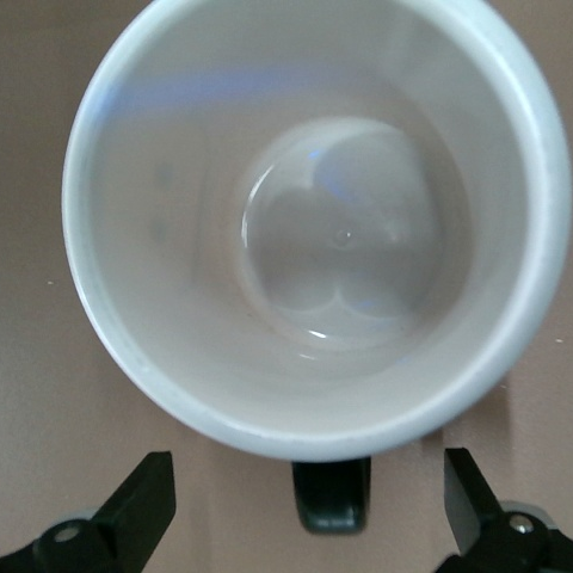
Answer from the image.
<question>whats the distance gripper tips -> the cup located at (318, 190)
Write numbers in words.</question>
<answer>four inches</answer>
